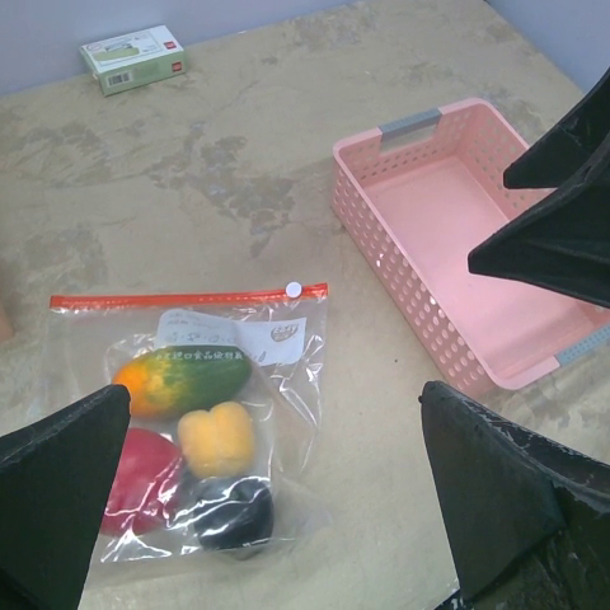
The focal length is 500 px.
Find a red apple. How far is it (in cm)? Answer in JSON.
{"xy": [140, 505], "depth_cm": 35.6}
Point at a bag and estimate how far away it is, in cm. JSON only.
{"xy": [220, 371], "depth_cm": 40.6}
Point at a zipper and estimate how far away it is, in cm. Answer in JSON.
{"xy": [109, 301], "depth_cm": 48.3}
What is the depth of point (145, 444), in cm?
37.8
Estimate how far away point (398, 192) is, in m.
0.587
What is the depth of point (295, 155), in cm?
60.0
